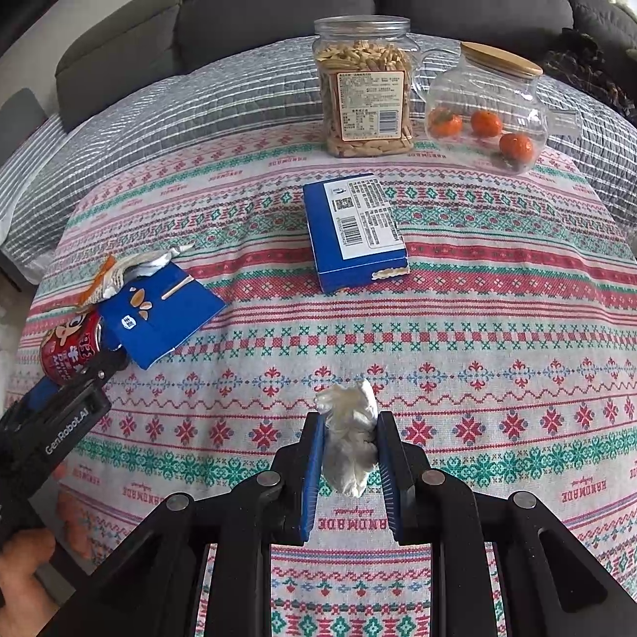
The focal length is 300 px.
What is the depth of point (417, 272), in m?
0.196
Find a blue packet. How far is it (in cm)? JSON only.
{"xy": [153, 315], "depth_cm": 16.7}
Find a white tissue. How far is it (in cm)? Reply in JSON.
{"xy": [349, 410], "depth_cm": 11.0}
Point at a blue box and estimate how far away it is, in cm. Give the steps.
Position in the image: (357, 244)
Edges: (310, 240), (395, 221)
Size in pixels = √((395 - 310)² + (240 - 221)²) = 87 px
Actual size ≈ 5.5 cm
Depth = focal length · actual size / size in pixels = 300 · 5.5 / 87 = 19.0 cm
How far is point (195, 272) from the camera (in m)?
0.215
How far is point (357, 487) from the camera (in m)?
0.113
